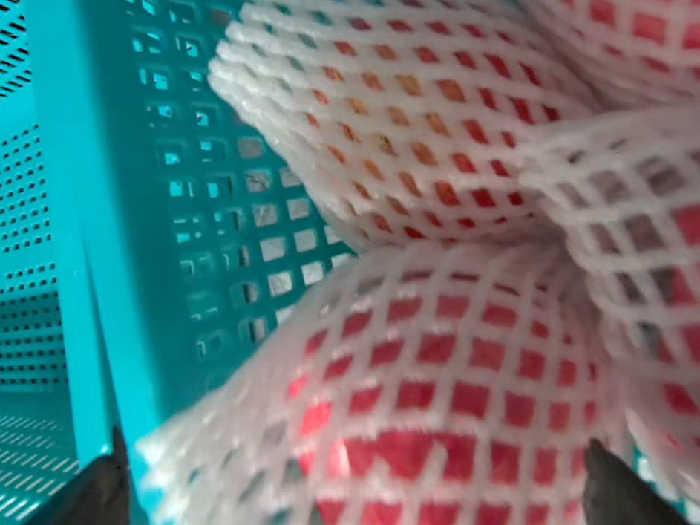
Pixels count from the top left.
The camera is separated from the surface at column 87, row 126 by 0.13 m.
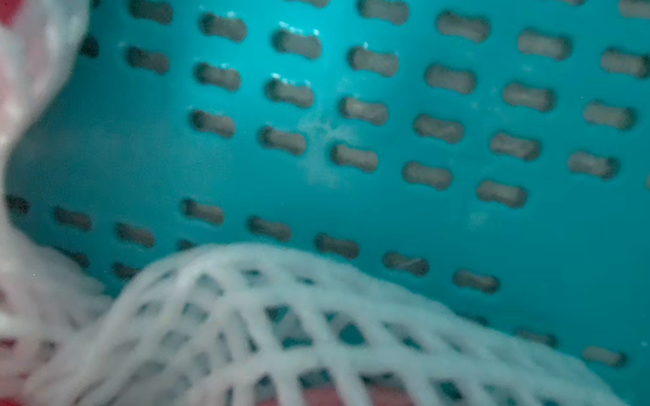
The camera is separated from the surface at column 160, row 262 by 0.10 m.
